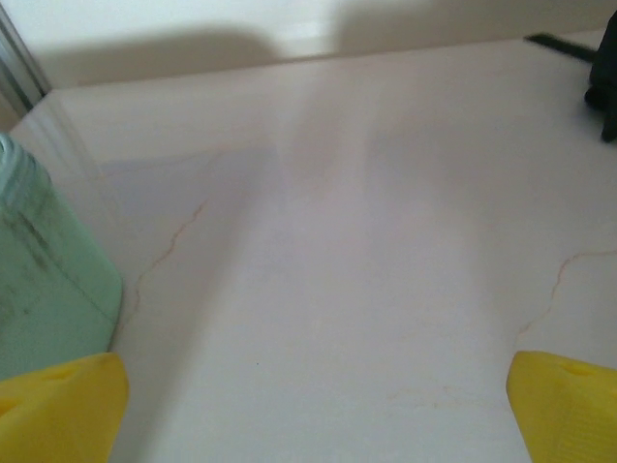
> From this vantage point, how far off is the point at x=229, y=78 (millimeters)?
397 mm
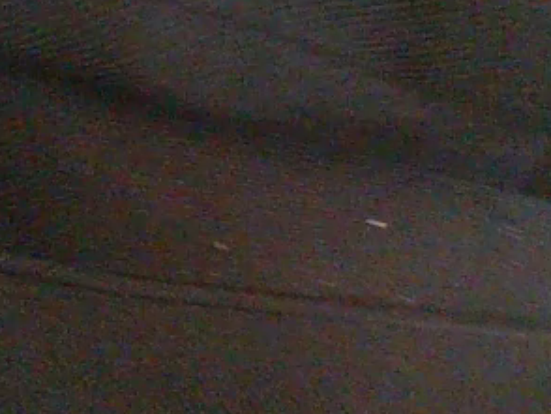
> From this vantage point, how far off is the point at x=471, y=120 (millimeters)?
128 mm
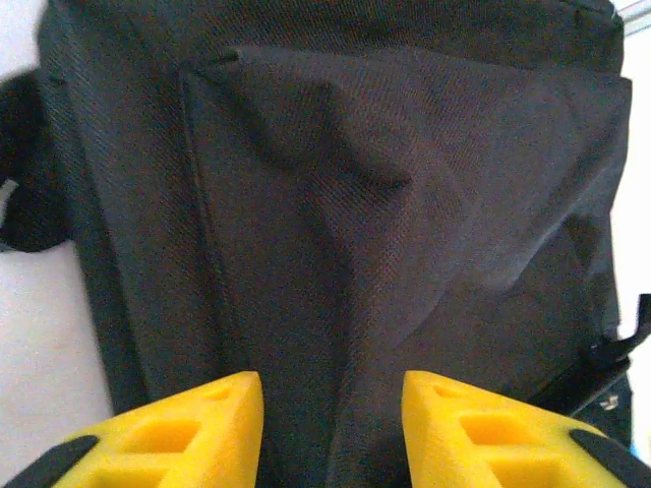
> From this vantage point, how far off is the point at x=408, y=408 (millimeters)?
89 mm
